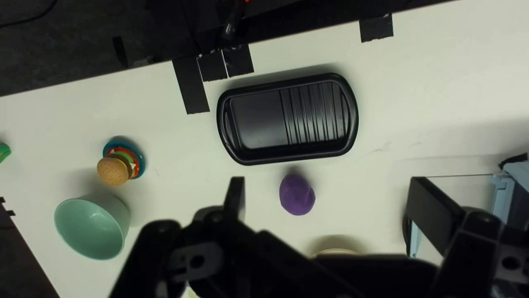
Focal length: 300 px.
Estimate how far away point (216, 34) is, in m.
0.57
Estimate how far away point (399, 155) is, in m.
0.57
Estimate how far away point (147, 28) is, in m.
1.40
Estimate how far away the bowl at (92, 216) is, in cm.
68.2
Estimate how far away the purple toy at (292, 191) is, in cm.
58.5
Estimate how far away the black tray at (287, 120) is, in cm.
55.9
